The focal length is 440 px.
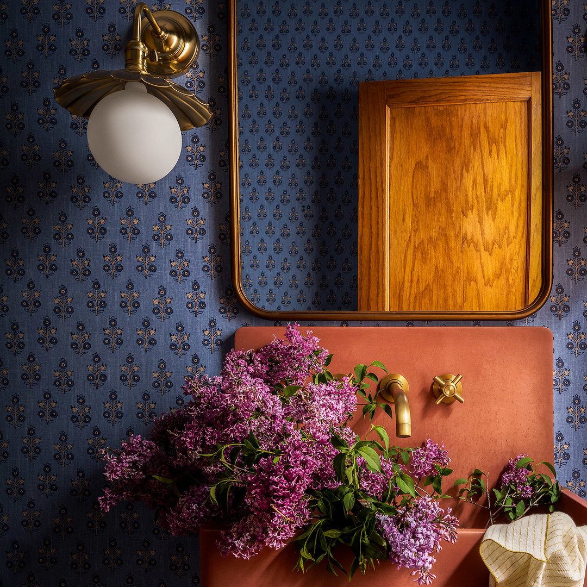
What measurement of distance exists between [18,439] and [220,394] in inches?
23.5

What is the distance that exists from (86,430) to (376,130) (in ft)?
2.96

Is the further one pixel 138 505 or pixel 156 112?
pixel 138 505

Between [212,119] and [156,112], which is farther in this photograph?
[212,119]

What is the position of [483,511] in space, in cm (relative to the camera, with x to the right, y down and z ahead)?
(38, 44, 89)

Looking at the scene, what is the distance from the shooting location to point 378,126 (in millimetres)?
940

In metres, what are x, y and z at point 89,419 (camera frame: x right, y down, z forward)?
(-0.45, 0.28, 0.97)

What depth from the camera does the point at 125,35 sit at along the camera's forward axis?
0.97m

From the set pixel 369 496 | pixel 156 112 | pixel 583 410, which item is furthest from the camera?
pixel 583 410

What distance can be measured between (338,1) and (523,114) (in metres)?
0.45

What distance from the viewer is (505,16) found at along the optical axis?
36.0 inches

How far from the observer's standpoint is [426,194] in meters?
0.94

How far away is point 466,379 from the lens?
928 mm

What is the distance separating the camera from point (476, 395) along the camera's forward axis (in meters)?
0.92

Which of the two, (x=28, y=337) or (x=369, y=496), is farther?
(x=28, y=337)

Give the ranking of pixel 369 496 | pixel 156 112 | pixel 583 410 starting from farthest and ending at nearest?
1. pixel 583 410
2. pixel 156 112
3. pixel 369 496

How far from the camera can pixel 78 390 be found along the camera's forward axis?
979mm

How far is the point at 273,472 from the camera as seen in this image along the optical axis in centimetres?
60

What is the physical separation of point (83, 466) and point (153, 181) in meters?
0.63

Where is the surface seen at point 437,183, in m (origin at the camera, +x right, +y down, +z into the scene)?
(0.30, -0.23, 0.93)

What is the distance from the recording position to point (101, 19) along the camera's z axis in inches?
38.3

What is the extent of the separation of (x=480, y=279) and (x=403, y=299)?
16 cm

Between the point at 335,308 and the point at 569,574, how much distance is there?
568mm
